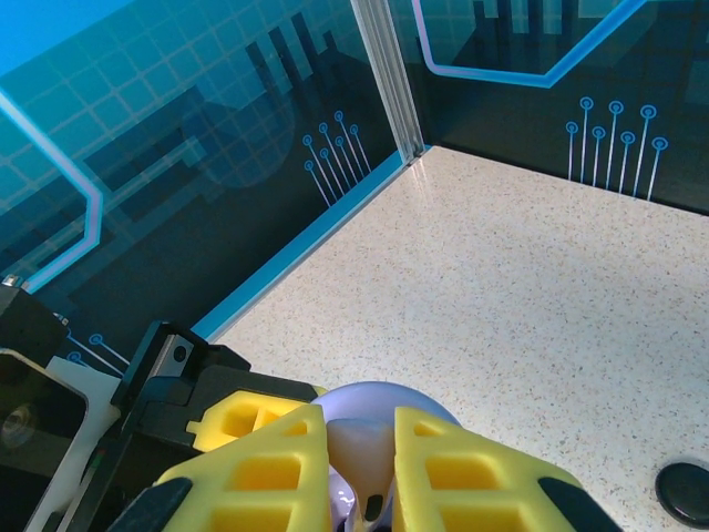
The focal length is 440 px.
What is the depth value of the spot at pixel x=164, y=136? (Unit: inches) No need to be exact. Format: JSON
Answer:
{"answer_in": 23}
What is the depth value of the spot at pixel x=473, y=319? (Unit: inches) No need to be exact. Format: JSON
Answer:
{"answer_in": 21}
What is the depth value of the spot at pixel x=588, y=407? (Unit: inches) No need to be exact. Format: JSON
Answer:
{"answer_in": 17}
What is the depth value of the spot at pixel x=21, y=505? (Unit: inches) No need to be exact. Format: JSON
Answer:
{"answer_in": 4}
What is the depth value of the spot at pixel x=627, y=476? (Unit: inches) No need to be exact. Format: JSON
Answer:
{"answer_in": 15}
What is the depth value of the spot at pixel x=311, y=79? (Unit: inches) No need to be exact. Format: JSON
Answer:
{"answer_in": 27}
